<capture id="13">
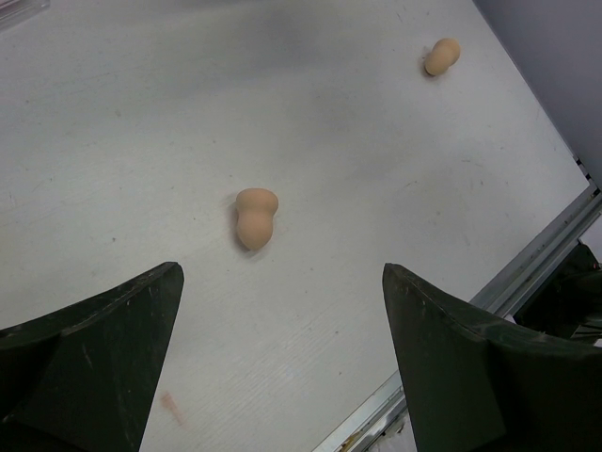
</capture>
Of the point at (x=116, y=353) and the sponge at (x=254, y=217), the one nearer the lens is the point at (x=116, y=353).
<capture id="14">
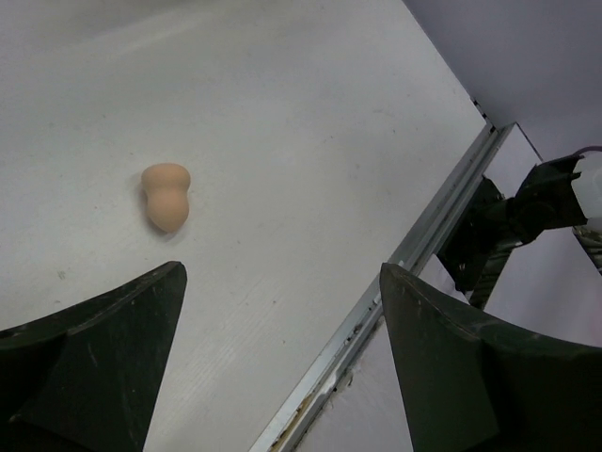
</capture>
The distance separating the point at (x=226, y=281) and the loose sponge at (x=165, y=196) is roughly 4 inches.
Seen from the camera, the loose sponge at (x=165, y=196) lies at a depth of 12 inches.
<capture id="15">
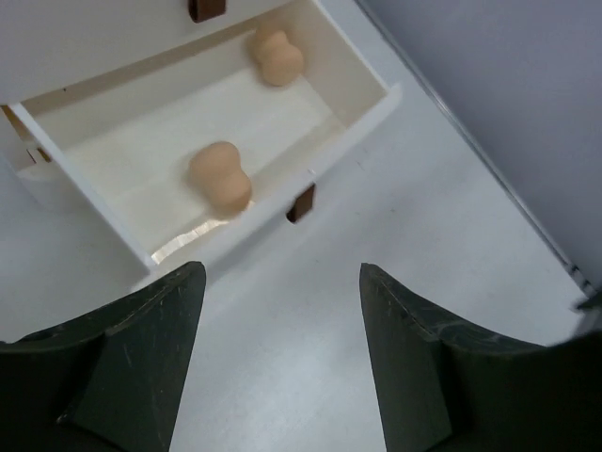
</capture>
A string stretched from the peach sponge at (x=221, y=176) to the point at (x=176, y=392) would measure 7 inches.
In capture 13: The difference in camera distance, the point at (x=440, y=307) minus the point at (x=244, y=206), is -9 inches.
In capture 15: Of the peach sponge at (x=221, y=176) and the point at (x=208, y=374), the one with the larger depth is the point at (x=208, y=374).
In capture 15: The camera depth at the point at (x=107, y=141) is 11 inches.
